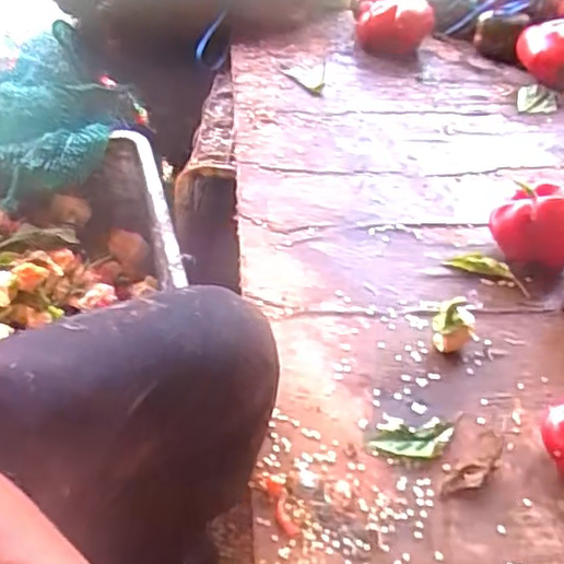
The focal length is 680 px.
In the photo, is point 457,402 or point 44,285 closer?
point 457,402

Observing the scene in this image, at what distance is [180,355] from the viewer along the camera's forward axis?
45.6 cm

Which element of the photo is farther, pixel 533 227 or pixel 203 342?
pixel 533 227

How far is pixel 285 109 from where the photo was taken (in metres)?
0.841

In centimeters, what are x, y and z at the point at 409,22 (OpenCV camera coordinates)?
(18.5, -37.6, 96.7)

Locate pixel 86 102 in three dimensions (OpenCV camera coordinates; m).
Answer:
(-0.276, -0.254, 0.936)

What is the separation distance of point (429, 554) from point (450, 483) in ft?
0.183

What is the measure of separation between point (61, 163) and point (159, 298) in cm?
45.9

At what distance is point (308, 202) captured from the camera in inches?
28.74

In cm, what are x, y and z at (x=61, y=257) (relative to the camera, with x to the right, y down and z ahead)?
(-27.8, -3.2, 85.5)

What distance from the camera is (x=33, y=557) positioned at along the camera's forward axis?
0.315 meters

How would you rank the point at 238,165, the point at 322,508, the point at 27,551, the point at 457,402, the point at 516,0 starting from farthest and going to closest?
the point at 516,0 → the point at 238,165 → the point at 457,402 → the point at 322,508 → the point at 27,551

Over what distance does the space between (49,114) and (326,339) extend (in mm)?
540

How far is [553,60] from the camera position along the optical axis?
0.920 m

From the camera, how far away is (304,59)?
93.1cm

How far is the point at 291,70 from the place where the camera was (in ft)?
2.980

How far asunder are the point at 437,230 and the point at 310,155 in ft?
0.558

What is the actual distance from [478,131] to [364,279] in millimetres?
308

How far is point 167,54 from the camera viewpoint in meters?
1.031

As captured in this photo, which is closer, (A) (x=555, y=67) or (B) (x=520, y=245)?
(B) (x=520, y=245)

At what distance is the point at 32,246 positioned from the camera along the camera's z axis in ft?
2.767

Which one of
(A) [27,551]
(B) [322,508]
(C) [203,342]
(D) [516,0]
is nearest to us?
(A) [27,551]

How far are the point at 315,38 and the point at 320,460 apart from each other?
0.668 meters
